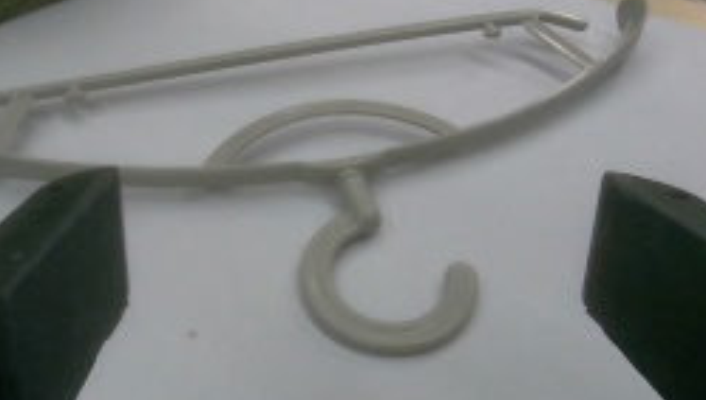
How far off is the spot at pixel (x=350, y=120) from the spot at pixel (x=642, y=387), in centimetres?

The distance is about 16.8 centimetres.

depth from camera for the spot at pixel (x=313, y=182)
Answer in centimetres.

Roughly 27.2 centimetres.

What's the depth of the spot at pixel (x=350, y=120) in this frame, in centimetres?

The depth is 30.8 centimetres.

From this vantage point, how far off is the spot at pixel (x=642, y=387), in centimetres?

Maybe 21.0 centimetres.

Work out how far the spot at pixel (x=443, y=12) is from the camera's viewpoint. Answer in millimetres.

It's about 398 millimetres away.

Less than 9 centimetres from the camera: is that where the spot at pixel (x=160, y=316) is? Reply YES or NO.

NO

